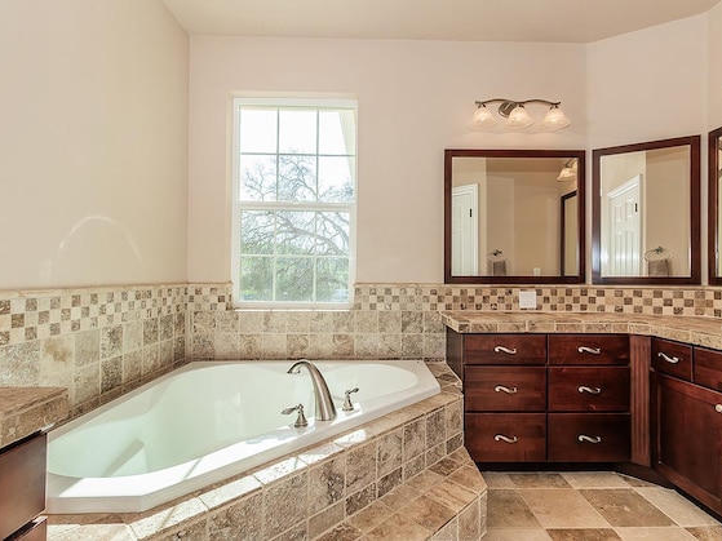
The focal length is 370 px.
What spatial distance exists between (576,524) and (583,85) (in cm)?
255

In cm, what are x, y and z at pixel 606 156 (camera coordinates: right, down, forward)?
(160, -74, 234)

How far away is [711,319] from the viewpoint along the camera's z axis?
1998mm

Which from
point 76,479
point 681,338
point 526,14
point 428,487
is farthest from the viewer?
point 526,14

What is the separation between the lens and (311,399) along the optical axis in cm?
206

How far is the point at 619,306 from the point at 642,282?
0.20 m

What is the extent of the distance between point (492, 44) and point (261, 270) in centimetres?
216

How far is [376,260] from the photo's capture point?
245 cm

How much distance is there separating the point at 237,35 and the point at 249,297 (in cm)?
171

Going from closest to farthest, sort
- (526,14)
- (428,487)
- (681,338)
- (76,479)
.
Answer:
1. (76,479)
2. (428,487)
3. (681,338)
4. (526,14)

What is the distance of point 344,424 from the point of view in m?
1.34

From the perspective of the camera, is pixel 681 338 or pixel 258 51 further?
pixel 258 51

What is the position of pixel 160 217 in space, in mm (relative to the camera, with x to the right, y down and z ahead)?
(-1127, -300, 2162)

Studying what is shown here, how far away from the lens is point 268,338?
7.89 feet

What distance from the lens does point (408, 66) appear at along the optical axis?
96.5 inches

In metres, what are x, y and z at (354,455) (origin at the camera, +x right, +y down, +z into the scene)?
(-0.02, 0.62, 1.24)

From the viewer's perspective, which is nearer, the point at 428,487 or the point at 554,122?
the point at 428,487

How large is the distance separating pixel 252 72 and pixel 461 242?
177 centimetres

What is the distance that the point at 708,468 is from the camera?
153 centimetres

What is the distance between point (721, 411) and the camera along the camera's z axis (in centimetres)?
148

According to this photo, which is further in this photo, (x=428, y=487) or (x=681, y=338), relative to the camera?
(x=681, y=338)

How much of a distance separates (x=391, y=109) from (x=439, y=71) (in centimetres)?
41

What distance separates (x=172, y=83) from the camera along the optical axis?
2270 millimetres
